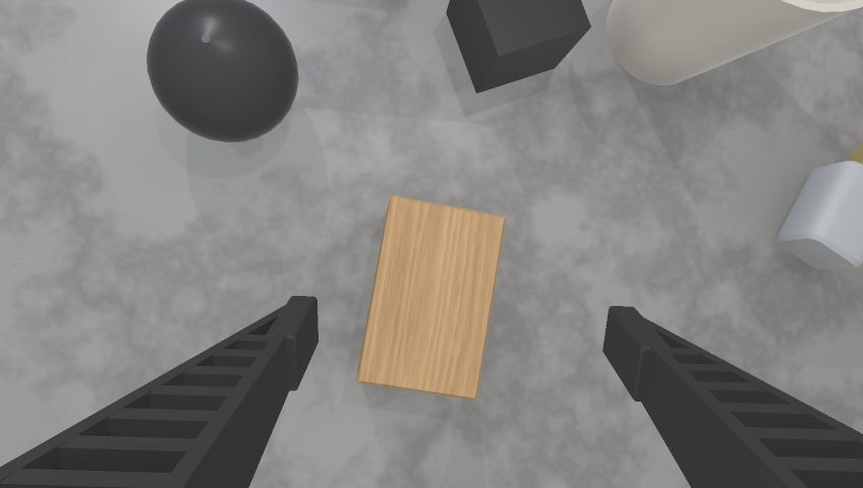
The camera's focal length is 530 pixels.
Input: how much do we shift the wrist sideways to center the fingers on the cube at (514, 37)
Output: Right: 0.027 m
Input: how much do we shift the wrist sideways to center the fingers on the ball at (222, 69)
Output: Left: 0.086 m
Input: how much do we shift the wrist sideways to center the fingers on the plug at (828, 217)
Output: Right: 0.184 m
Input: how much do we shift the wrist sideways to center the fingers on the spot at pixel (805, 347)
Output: Right: 0.189 m
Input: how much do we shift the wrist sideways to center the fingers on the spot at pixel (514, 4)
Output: Right: 0.027 m
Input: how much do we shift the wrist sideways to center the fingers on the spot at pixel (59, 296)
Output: Left: 0.173 m
